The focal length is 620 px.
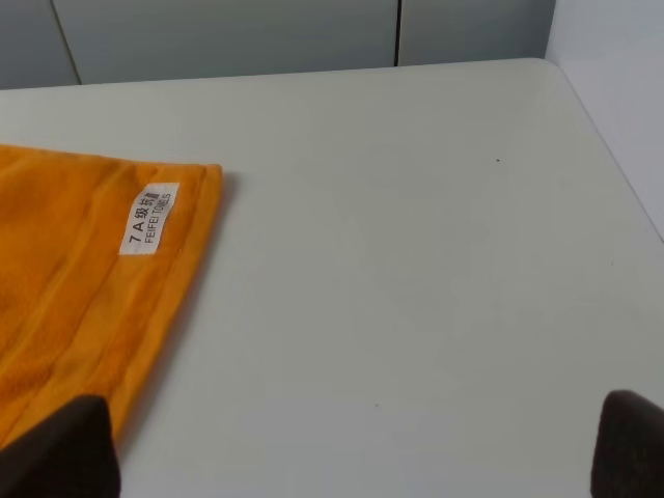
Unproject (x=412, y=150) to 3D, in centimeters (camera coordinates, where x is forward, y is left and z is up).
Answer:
(52.7, -7.0, 8.6)

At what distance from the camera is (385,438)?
0.349 m

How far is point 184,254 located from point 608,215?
1.028 feet

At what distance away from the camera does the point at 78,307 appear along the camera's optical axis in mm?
418

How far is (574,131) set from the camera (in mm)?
535

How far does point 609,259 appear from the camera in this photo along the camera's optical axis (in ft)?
1.435

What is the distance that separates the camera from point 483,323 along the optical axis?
40.2cm

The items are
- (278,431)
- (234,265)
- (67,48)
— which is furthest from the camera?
(67,48)

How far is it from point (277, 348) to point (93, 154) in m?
0.269

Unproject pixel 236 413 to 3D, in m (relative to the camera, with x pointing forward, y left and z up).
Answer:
(0.366, 0.055, -0.093)

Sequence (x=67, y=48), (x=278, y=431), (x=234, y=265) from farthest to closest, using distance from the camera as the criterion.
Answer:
(x=67, y=48), (x=234, y=265), (x=278, y=431)

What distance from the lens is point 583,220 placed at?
465 mm

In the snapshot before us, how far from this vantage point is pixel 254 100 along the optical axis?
0.584 meters

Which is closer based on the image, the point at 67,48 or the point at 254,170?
the point at 254,170

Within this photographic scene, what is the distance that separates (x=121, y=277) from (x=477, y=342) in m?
0.244

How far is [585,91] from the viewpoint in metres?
0.570

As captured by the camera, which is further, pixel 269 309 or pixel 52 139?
pixel 52 139

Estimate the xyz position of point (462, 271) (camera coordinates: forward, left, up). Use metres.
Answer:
(0.434, -0.092, -0.012)

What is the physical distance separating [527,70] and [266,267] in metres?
0.334

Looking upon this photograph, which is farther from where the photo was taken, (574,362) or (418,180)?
(418,180)

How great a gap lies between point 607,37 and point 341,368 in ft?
1.201

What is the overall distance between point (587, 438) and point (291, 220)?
0.821 ft

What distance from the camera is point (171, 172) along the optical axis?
49.8 cm
